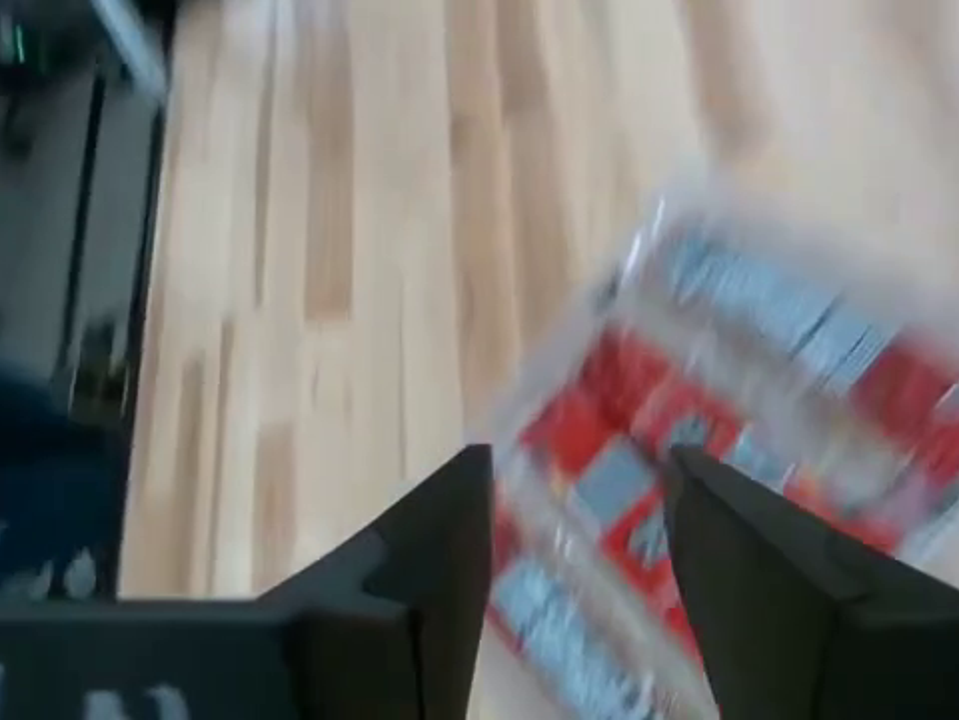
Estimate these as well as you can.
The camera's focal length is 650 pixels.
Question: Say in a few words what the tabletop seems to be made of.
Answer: Light-coloured wood

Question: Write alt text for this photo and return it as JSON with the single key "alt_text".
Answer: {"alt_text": "Blurry view past dark gripper fingers of a clear container holding red and pale blue items on a striped wooden table"}

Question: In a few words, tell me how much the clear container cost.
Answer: Can't tell from the photo

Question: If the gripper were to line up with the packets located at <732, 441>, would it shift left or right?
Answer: Right

